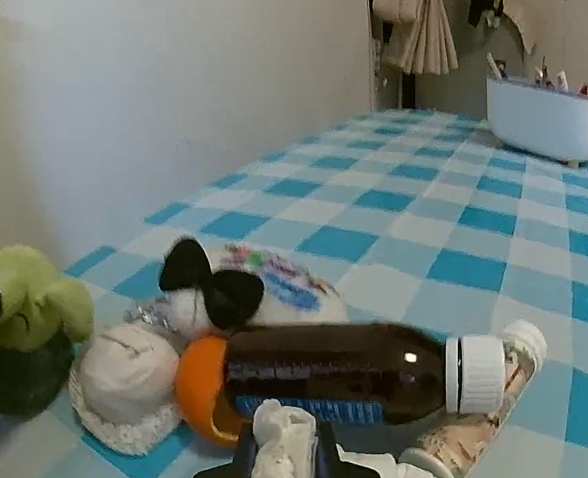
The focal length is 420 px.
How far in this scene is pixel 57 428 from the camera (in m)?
0.193

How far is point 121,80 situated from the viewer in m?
0.624

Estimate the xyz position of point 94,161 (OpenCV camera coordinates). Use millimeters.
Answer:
(-314, -138, 608)

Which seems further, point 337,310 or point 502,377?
point 337,310

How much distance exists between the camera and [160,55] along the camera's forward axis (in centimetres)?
68.5

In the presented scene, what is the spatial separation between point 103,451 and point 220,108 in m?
0.778

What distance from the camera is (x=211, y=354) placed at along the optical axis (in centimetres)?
17.5

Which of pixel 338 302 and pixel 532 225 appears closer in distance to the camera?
pixel 338 302

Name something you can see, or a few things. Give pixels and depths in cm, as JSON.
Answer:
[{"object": "brown bottle", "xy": [339, 371], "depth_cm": 14.8}]

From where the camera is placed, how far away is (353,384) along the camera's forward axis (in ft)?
0.477

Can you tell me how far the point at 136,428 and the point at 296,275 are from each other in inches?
4.51

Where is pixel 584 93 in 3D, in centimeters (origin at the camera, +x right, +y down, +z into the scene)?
(44.0, -25.4, 50.4)

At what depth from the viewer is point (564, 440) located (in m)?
0.155

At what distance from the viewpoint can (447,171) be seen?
1.715 feet

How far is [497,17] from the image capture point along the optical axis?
1.509 meters

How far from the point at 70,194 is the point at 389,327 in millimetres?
577

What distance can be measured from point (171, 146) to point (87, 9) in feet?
1.024

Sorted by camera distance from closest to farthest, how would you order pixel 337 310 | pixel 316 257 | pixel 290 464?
pixel 290 464 → pixel 337 310 → pixel 316 257
